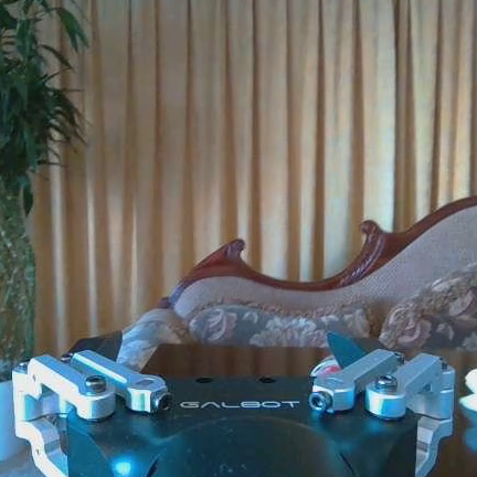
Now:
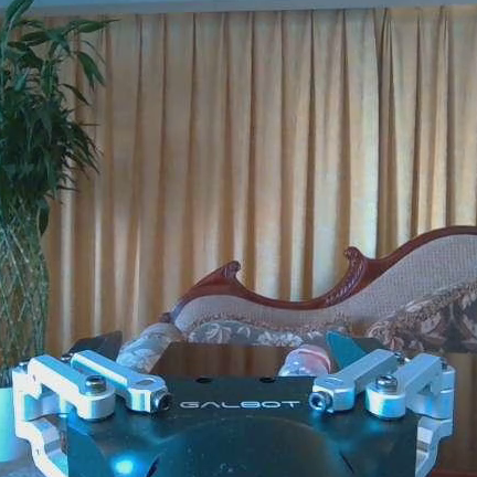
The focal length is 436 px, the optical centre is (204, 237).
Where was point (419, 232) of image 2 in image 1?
[441, 202]
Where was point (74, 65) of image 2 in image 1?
[57, 26]
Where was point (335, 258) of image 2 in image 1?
[348, 234]
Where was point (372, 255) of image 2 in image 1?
[390, 229]
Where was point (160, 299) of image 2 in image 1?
[160, 282]
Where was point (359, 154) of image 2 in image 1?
[374, 117]
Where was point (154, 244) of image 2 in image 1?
[151, 223]
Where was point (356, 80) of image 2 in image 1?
[369, 34]
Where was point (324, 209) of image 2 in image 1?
[335, 179]
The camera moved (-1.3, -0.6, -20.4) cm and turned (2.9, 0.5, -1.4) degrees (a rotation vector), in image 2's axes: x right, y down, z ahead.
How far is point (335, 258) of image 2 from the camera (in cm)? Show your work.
Match in image 1: (348, 234)
Lens distortion: small
With the camera's turn undone = (348, 234) rotated by (-2.9, -0.5, 1.4) degrees = (344, 260)
Disparity in x = 344 − 335 = 9 px, too small to triangulate
Depth by eye ≈ 256.7 cm
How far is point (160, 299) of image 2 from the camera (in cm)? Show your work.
Match in image 1: (160, 282)
Lens distortion: small
With the camera's turn undone = (160, 282) rotated by (-2.9, -0.5, 1.4) degrees = (154, 303)
Disparity in x = 154 − 160 = -6 px, too small to triangulate
Depth by eye ≈ 269.3 cm
